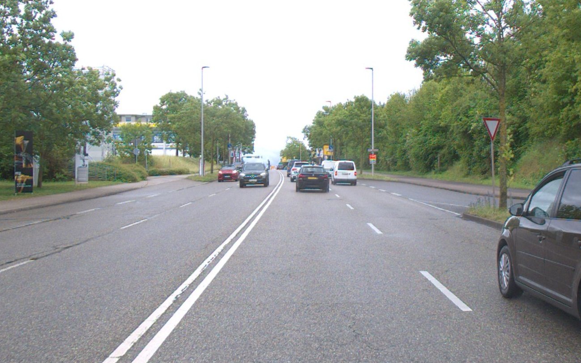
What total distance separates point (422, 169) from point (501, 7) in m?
49.2

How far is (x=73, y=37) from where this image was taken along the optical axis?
114 ft

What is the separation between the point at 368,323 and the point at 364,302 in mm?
1066

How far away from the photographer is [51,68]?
34815mm

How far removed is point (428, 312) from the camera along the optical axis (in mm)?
7611

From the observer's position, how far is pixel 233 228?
58.0 feet

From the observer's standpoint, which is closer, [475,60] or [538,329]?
[538,329]

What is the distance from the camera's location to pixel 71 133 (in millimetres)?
45713

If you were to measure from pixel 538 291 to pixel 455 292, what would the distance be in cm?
152

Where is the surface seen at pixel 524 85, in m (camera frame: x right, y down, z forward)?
(14.88, -5.84, 45.06)

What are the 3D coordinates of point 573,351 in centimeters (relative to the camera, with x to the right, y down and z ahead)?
(243, 139, 613)

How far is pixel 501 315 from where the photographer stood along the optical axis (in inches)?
300

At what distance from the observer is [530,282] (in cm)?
775

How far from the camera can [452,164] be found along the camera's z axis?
63.3 metres

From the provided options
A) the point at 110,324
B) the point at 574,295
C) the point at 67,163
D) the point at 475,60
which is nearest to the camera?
the point at 574,295

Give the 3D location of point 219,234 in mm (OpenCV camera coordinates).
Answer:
(-1635, 1145, 16641)

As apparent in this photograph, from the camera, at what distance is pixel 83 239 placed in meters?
16.3

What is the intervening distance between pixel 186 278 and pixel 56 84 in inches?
970

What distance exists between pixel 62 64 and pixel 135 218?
14694 mm

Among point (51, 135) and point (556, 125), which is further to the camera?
point (51, 135)

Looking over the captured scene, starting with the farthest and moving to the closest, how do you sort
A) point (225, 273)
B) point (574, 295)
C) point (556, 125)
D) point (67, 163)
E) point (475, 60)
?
point (67, 163) → point (556, 125) → point (475, 60) → point (225, 273) → point (574, 295)

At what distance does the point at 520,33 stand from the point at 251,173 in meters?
28.7

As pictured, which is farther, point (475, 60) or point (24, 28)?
point (24, 28)
